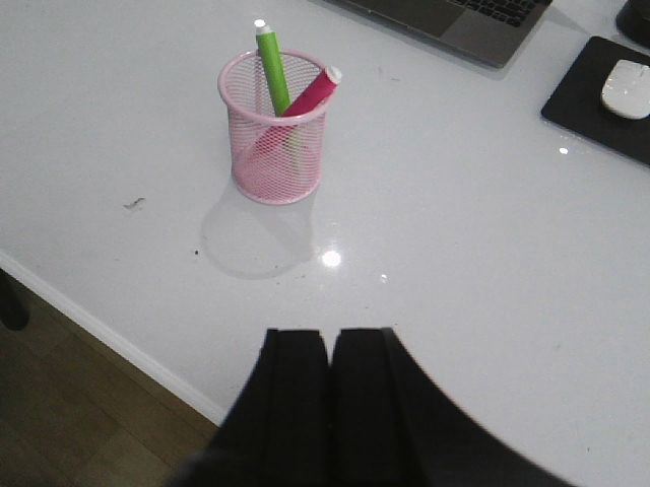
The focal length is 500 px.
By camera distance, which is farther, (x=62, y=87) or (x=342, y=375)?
(x=62, y=87)

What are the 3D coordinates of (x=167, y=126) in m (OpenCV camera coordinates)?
(-0.151, -0.102, 0.488)

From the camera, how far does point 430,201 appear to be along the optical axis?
1.503 ft

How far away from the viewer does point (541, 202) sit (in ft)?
1.537

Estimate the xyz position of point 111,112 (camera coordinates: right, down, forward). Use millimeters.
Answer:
(-206, -117, 493)

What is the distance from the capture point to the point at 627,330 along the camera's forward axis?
39.4 centimetres

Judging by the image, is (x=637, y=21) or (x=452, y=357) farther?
(x=637, y=21)

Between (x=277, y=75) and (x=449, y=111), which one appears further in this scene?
(x=449, y=111)

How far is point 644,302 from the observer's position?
411 mm

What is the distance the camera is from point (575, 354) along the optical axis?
37.8cm

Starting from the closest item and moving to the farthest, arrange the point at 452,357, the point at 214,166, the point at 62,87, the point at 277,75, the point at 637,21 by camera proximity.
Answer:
1. the point at 452,357
2. the point at 277,75
3. the point at 214,166
4. the point at 62,87
5. the point at 637,21

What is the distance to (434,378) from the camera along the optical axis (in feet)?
1.175

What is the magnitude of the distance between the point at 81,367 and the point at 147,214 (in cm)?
88.2

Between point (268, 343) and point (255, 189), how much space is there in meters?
0.330

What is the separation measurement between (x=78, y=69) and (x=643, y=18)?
2.224 feet

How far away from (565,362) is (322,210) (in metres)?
0.224

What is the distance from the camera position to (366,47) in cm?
59.5

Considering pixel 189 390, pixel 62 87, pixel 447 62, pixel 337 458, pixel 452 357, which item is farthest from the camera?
pixel 447 62

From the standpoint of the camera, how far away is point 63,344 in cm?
117.0

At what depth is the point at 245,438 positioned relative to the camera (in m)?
0.080

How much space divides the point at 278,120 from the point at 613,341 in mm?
305

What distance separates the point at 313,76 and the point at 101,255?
0.730ft

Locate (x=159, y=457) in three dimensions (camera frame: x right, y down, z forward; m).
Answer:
(-0.336, 0.467, 1.044)
